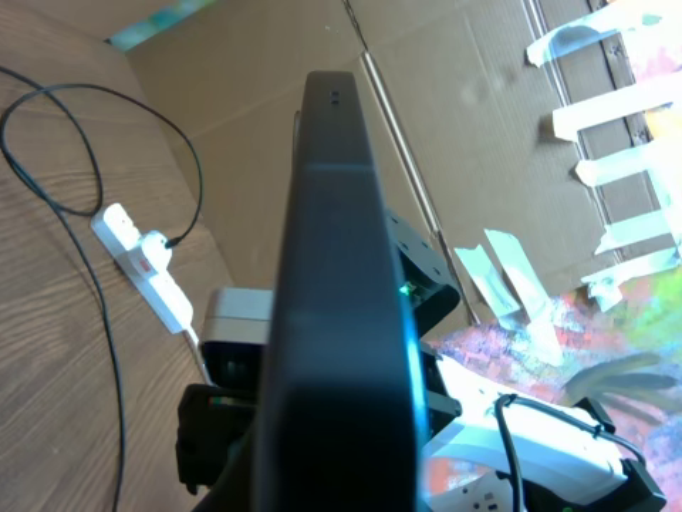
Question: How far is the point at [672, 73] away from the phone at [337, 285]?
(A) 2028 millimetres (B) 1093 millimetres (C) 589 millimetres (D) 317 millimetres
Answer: (B) 1093 millimetres

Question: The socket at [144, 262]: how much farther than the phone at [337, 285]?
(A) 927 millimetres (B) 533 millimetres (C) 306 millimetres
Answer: (B) 533 millimetres

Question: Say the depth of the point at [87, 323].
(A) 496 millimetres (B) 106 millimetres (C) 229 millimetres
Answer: (A) 496 millimetres

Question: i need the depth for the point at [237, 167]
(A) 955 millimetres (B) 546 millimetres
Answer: (A) 955 millimetres

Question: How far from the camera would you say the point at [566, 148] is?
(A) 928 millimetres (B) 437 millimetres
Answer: (A) 928 millimetres

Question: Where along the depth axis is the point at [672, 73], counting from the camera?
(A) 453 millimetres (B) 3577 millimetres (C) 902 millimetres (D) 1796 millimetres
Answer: (C) 902 millimetres

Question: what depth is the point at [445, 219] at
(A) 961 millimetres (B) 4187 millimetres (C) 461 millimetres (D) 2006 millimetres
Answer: (A) 961 millimetres

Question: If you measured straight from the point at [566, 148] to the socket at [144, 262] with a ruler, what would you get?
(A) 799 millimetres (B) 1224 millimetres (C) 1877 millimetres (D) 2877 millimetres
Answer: (A) 799 millimetres

